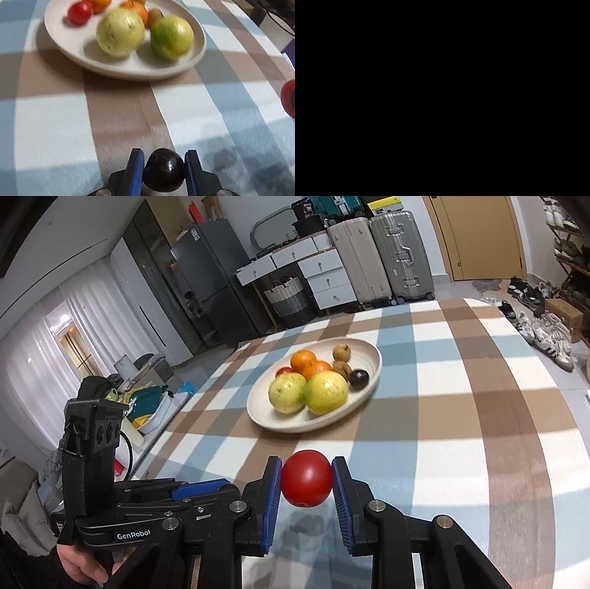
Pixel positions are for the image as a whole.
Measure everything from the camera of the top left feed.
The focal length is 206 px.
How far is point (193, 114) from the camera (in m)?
0.228
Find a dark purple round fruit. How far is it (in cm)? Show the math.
Position in the image: (164, 170)
Edges: (156, 191), (174, 150)
Apparent span = √((174 − 156)² + (191 − 150)²) = 45 px
Actual span ≈ 2.8 cm
Distance from the camera = focal length × actual span ÷ apparent span = 206 × 2.8 ÷ 45 = 12.8 cm
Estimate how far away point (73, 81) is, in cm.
20.2
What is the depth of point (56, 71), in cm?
20.0
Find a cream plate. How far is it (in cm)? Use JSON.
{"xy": [63, 33], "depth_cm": 23.0}
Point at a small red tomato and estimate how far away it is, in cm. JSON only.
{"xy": [79, 12], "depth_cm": 23.8}
